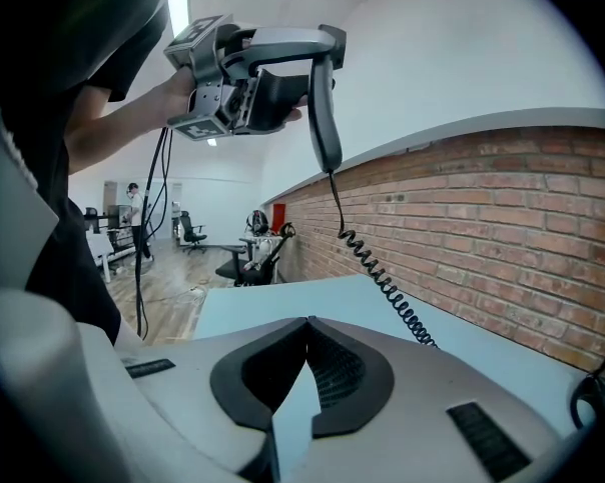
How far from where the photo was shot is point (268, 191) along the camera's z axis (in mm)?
2971

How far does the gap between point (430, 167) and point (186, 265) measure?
12.303 feet

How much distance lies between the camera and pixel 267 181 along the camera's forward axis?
3.191 m

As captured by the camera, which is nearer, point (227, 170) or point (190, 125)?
point (190, 125)

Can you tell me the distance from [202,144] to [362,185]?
4.843 metres

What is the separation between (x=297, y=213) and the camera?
6.174ft

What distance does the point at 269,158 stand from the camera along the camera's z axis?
3216 mm

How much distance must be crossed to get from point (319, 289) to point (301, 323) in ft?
1.891

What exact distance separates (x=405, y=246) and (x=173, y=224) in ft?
17.773

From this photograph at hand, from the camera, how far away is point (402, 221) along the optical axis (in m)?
0.621

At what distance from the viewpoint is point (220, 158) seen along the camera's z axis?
12.217 ft

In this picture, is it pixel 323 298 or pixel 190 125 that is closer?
pixel 190 125

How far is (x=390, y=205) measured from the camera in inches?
26.87

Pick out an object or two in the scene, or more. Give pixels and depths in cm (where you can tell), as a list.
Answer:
- handset [324, 106]: 13.3 cm
- cord [384, 281]

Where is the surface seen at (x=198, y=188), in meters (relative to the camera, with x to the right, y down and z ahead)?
(-2.953, -1.501, 3.729)

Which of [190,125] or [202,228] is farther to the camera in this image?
[202,228]

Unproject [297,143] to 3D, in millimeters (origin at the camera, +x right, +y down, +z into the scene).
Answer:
(-58, -1113, 1543)

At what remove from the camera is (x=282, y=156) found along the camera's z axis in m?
2.115
